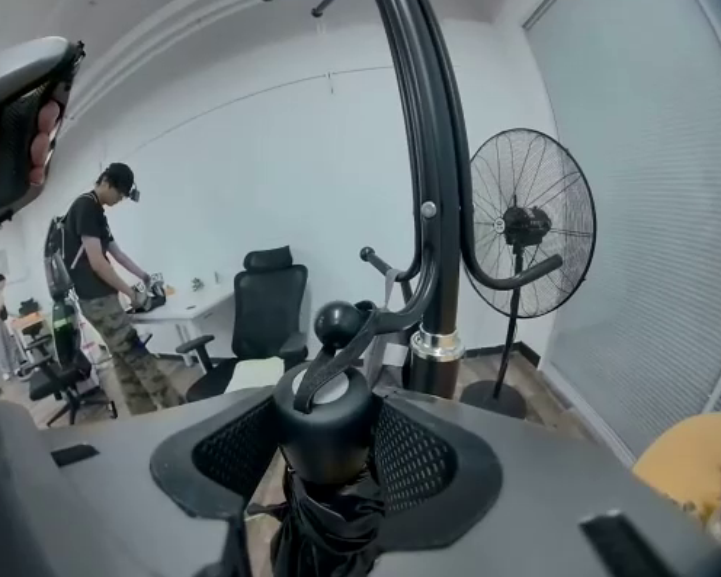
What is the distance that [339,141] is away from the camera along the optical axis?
47.98 inches

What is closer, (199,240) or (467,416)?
(467,416)

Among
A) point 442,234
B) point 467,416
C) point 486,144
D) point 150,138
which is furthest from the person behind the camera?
point 150,138

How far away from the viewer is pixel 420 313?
0.523 ft

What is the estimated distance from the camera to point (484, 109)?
110.9 centimetres

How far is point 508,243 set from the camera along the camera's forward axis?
2.950 feet

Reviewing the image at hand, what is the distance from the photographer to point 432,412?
0.08 meters

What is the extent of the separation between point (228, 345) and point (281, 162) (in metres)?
1.52

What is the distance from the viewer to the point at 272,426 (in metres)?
0.09

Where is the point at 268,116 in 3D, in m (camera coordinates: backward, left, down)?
(-1.154, 0.595, -1.179)

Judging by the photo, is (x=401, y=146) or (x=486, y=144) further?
(x=401, y=146)

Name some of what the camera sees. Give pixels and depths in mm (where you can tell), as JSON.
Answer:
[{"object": "black coat stand", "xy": [419, 167], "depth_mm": 160}, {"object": "person", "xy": [99, 269]}, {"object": "low hook", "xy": [340, 324]}, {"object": "pedestal fan", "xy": [528, 228]}, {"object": "folded black umbrella", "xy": [321, 551]}]

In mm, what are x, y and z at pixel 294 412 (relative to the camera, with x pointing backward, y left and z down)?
(-84, 27, 53)

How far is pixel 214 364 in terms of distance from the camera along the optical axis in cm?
166.6

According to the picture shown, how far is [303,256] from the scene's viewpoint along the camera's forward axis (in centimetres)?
141.6

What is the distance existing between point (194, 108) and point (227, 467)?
2.19 m

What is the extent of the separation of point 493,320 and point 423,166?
1.70 meters

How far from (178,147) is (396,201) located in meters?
1.76
